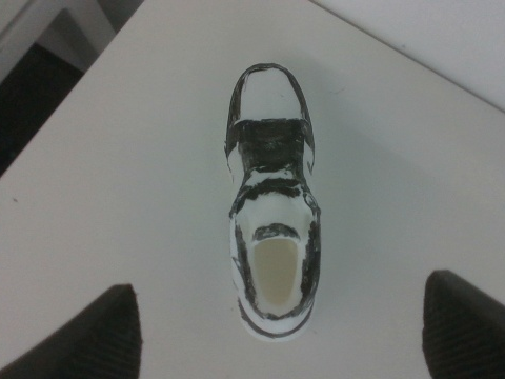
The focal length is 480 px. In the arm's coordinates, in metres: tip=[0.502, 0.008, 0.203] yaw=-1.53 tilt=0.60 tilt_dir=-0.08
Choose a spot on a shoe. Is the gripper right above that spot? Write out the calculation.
Shoe: at (275, 214)
Where the gripper would land: (262, 308)
Offset right in the image ≈ 0.006 m
Offset up in the image ≈ 0.045 m
Image right, in the arm's axes = (cos(yaw), sin(yaw)) = (cos(-1.53), sin(-1.53)) = (0.041, -0.999)
Image up, in the arm's axes = (-sin(yaw), cos(yaw)) = (0.999, 0.041)
Move = offset right × image right + offset up × image up = 0.006 × (0.041, -0.999) + 0.045 × (0.999, 0.041) = (0.045, -0.004) m
Goal = tip + move = (0.502, 0.008) + (0.045, -0.004) = (0.547, 0.004) m
Distance to move = √(0.045² + (-0.004)²) = 0.045 m
Lined up (within 0.02 m)? 0.045 ≥ 0.02, so no
